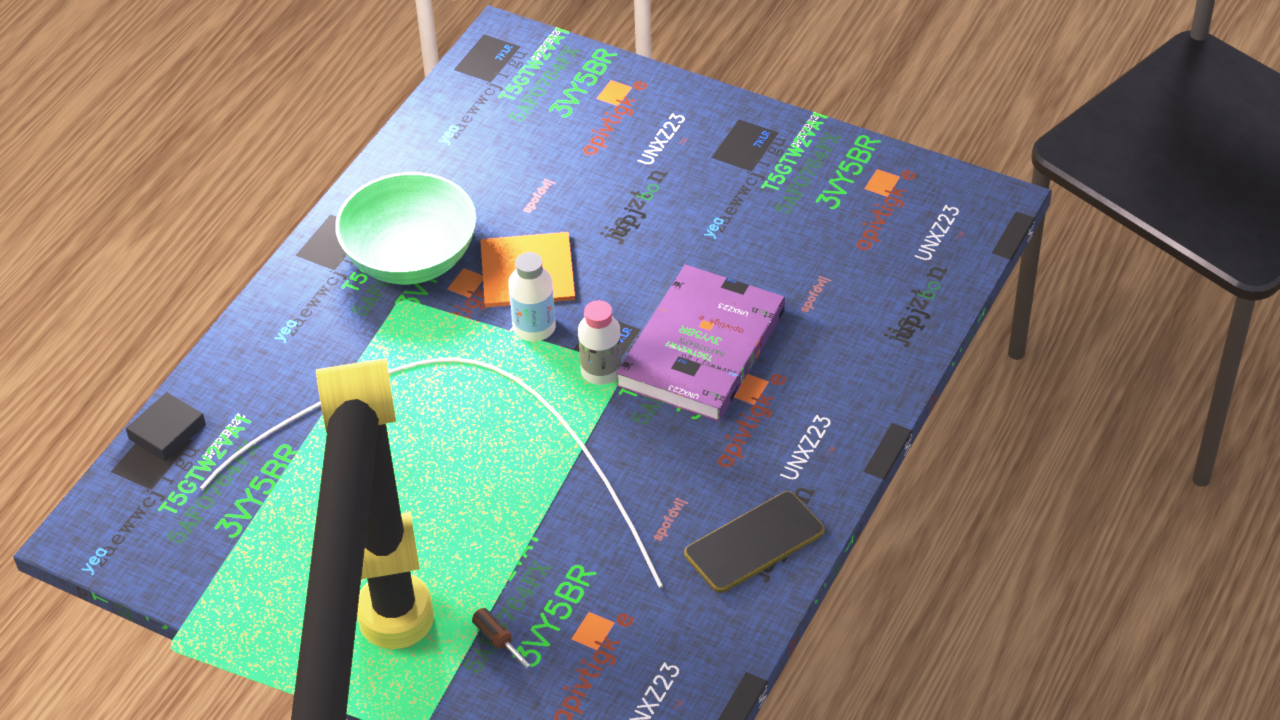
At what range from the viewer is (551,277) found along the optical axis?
2631 mm

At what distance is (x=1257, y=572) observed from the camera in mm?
3591

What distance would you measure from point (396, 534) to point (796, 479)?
18.84 inches

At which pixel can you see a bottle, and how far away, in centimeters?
(532, 299), 261.5 centimeters

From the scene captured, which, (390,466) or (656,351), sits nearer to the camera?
(390,466)

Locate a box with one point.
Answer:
[165,426]

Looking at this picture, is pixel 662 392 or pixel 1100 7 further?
pixel 1100 7

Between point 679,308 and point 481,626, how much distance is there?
1.567ft

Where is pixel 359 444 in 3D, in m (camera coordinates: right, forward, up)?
(-0.245, 2.048, -0.074)

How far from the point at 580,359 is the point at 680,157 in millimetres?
370

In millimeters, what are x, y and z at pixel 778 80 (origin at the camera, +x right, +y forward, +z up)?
(258, 4365, 521)

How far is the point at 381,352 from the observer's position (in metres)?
2.662

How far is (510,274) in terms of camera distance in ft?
8.956

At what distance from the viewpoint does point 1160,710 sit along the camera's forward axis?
11.257 ft

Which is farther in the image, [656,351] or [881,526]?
[881,526]

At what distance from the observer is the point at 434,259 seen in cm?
275.3

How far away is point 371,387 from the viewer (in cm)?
207.4

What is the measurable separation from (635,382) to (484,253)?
278mm

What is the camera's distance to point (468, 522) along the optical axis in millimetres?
2497
